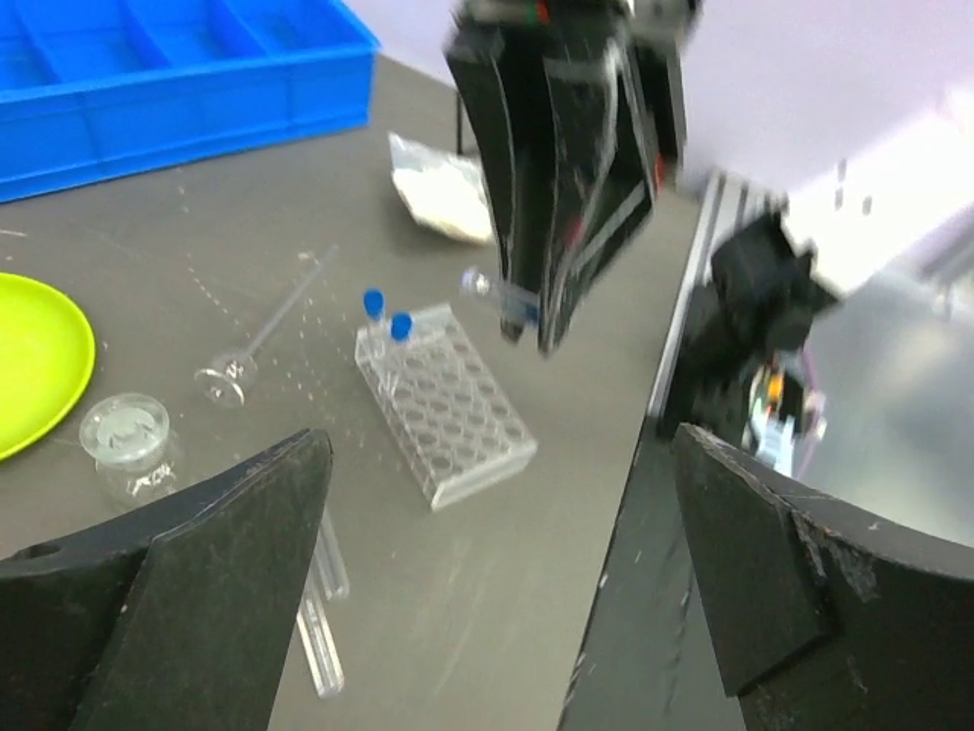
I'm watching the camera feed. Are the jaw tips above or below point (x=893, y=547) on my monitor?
above

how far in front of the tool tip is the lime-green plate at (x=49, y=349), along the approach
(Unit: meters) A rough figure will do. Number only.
0.17

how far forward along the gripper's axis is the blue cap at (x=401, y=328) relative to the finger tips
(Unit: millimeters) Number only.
173

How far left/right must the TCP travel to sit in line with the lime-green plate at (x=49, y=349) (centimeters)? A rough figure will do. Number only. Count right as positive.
-29

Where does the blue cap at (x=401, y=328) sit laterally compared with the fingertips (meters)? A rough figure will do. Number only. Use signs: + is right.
-0.06

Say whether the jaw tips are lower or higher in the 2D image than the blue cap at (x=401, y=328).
lower

